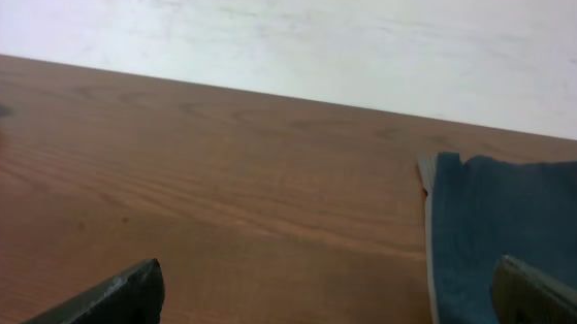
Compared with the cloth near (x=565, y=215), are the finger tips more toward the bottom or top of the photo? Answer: Bottom.
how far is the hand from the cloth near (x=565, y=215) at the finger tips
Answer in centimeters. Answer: ~40.4 cm.
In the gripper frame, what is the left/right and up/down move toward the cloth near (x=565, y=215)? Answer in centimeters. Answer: 27.8 cm right, then 14.4 cm down.
